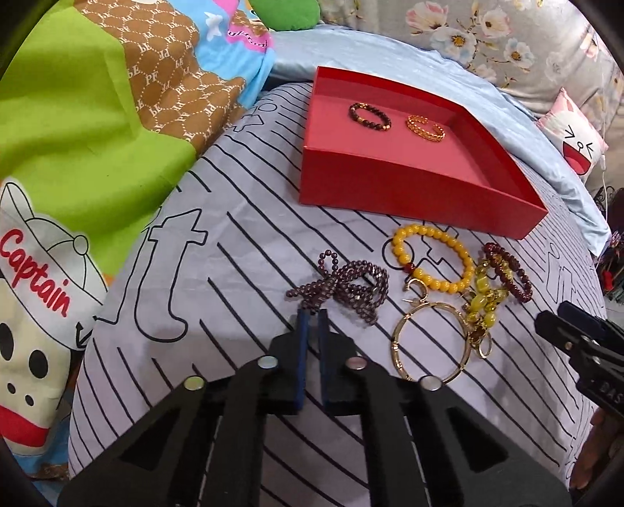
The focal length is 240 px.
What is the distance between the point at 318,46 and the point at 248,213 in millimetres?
501

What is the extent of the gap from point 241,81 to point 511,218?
35.4 cm

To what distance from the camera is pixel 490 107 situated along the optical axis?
41.3 centimetres

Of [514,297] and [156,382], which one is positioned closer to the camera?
[156,382]

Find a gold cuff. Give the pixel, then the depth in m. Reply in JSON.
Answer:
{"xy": [424, 128], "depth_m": 0.289}

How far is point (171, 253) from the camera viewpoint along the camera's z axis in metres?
0.140

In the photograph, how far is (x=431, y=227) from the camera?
0.173 meters

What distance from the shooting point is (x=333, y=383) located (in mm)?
71

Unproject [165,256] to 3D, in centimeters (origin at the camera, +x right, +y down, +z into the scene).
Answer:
(-9.7, 0.2, 13.8)

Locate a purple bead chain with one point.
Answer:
(351,281)

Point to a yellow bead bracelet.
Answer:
(433, 233)

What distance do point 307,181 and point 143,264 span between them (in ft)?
0.411

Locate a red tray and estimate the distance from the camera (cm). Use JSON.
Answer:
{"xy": [390, 187], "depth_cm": 15.4}

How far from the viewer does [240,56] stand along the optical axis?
282 millimetres

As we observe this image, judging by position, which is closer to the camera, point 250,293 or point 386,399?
point 386,399

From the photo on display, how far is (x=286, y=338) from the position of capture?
0.096 meters

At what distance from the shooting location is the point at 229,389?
0.062m

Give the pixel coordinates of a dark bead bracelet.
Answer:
(369, 116)

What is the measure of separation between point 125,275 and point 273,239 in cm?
10.9

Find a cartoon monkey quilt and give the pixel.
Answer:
(97,136)

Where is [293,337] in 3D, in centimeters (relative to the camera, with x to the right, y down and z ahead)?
(-0.8, 3.5, 9.6)

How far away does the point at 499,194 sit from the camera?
143 millimetres

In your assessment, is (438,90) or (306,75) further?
(438,90)
